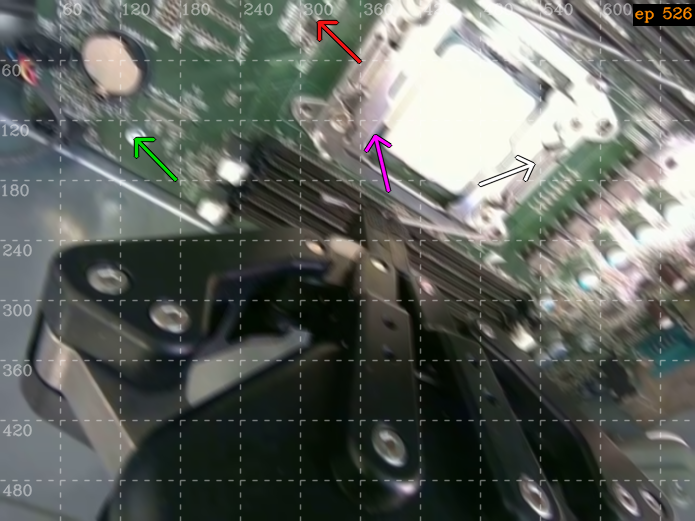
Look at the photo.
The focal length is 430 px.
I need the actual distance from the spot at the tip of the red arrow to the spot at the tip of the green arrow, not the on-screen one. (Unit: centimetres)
8.5cm
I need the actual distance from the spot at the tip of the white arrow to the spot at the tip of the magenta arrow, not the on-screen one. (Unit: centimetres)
6.0cm
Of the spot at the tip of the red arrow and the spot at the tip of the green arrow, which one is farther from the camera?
the spot at the tip of the green arrow
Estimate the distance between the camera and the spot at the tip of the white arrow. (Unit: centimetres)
16.0cm
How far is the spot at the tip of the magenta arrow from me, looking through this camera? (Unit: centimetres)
15.9cm
